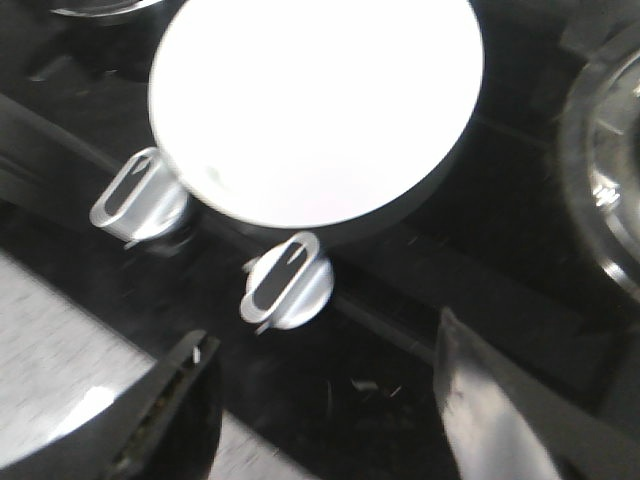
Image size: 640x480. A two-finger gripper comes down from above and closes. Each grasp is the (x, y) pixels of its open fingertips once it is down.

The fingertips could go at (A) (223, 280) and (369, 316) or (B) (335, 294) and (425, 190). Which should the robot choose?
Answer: A

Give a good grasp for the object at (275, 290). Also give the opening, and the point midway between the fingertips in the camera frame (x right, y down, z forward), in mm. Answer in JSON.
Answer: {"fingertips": [[248, 343], [339, 236]], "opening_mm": 72, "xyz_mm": [-11, 32, 256]}

